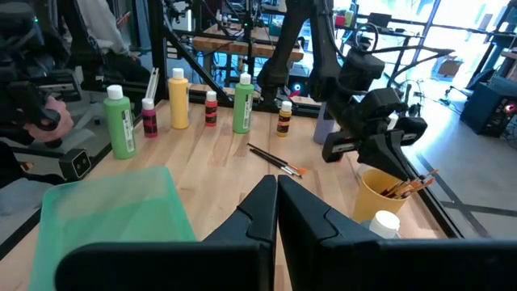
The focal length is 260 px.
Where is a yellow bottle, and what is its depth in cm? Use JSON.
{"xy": [178, 83], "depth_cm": 66.5}
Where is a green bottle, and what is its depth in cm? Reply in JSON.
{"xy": [117, 104], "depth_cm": 53.3}
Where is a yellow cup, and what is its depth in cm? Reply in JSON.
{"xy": [377, 181], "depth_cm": 47.7}
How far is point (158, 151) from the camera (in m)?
0.63
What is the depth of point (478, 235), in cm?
162.0
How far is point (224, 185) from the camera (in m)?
0.56
